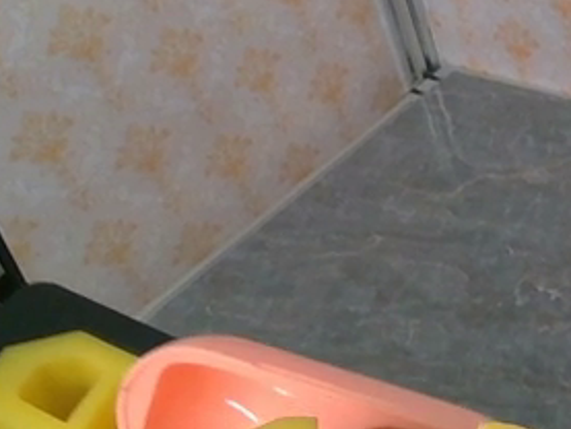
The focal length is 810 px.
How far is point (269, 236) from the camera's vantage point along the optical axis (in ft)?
2.506

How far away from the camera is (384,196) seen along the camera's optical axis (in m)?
0.742

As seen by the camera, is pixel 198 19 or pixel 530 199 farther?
pixel 198 19

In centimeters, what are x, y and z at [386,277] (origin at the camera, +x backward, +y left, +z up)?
(-66.0, -8.3, -5.1)

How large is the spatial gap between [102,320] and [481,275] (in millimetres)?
509

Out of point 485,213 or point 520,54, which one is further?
point 520,54

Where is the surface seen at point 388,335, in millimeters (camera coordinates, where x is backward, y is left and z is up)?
(-611, -79, -91)

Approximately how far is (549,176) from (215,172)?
33.8cm

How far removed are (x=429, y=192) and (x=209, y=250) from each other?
25.8cm

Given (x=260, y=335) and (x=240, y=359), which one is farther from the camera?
(x=260, y=335)

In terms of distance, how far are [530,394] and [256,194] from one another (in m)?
0.426

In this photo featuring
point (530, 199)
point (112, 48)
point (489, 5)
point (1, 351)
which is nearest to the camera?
point (1, 351)

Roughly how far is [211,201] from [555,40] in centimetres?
38.4

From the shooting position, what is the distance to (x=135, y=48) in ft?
2.455

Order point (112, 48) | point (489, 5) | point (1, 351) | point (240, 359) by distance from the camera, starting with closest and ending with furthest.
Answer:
point (240, 359) → point (1, 351) → point (112, 48) → point (489, 5)

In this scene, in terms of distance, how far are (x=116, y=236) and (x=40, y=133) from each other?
0.415 ft

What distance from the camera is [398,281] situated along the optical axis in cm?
65.0

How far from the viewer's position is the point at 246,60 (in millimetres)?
818

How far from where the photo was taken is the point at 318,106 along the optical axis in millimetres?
888

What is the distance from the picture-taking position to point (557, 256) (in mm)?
604

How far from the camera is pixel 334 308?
65.5cm

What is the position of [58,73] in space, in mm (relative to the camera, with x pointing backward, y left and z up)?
(-716, 191, 122)

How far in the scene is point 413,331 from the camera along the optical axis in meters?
0.605
